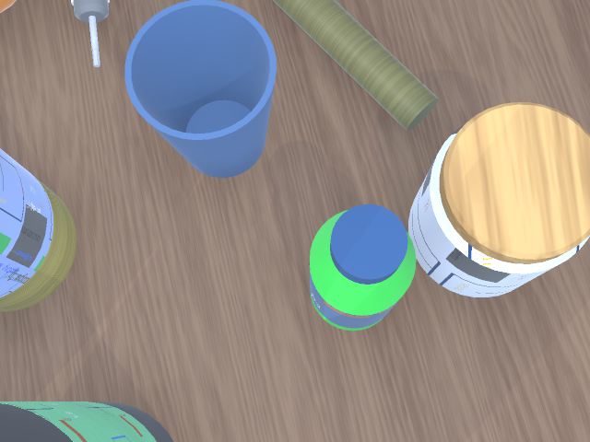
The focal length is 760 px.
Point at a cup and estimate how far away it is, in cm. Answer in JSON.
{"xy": [205, 83], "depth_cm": 41.9}
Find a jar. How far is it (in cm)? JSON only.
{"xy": [503, 200], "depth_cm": 31.9}
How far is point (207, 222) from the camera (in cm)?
42.6
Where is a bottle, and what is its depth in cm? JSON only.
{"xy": [360, 266], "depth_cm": 29.2}
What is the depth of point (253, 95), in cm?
41.4
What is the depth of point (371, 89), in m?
0.425
